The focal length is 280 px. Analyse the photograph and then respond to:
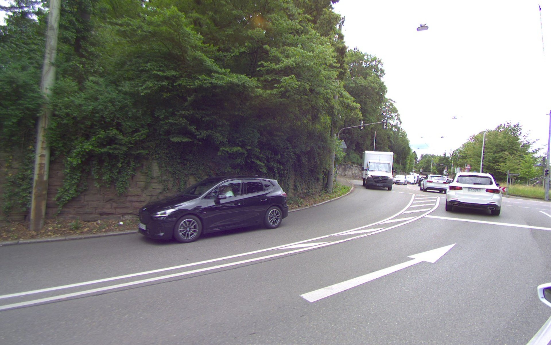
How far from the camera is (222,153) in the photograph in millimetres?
10619

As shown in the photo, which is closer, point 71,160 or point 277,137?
point 71,160

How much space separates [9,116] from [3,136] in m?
0.83

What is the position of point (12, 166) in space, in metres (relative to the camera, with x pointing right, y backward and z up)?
(-7.07, -7.53, 0.22)

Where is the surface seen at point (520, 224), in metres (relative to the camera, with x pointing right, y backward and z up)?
(7.52, -8.75, -1.48)

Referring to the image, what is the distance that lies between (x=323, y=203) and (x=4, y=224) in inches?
446

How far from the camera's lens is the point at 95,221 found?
816cm

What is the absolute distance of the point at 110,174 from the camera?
8.50 meters

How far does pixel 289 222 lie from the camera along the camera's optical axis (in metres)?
8.87

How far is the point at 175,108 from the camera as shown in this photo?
352 inches

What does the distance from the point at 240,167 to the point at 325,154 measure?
5811 mm

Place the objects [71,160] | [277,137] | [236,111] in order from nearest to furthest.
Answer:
[71,160] < [236,111] < [277,137]

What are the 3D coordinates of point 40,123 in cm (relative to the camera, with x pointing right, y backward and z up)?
(-621, -741, 128)

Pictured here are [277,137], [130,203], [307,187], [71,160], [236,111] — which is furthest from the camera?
[307,187]

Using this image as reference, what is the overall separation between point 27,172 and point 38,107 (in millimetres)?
1642

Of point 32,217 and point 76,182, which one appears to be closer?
point 32,217

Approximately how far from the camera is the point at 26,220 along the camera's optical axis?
24.8 ft

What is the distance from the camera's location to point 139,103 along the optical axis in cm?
847

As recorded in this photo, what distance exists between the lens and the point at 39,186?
24.4ft

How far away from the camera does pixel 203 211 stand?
280 inches

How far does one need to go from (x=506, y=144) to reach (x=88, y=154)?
57.3m

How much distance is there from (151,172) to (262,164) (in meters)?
4.55

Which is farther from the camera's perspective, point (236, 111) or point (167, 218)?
point (236, 111)
